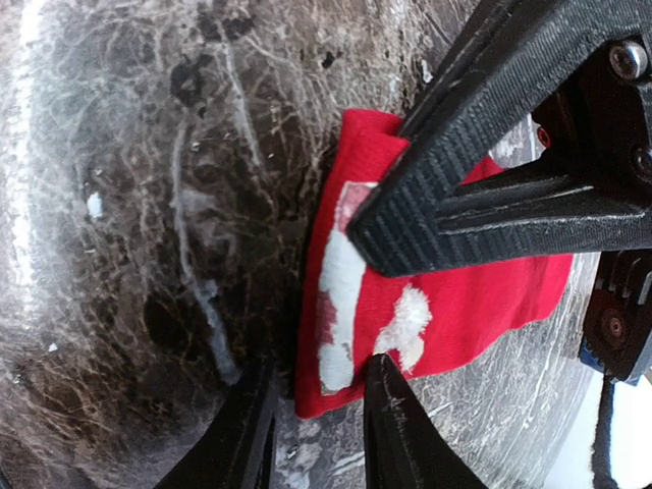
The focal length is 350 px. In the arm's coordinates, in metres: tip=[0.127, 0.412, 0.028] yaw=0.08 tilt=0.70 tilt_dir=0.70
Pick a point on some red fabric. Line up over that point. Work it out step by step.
Red fabric: at (479, 303)
Going straight down, the gripper lands at: (309, 361)
Offset right in the image: about 0.080 m
Offset up in the image: about -0.003 m
Image right, in the arm's axes = (cos(yaw), sin(yaw)) = (cos(0.08), sin(0.08)) = (0.997, 0.080)
Image up, in the arm's axes = (-sin(yaw), cos(yaw)) = (-0.080, 0.997)
Move = offset right * image right + offset up * image up = 0.080 * (0.997, 0.080) + (-0.003) * (-0.080, 0.997) = (0.080, 0.003) m
Goal = tip + move = (0.127, 0.412) + (0.080, 0.003) = (0.207, 0.415) m
Length of the move = sqrt(0.080^2 + 0.003^2) = 0.080 m
Lined up already (within 0.02 m)? 0.080 >= 0.02, so no
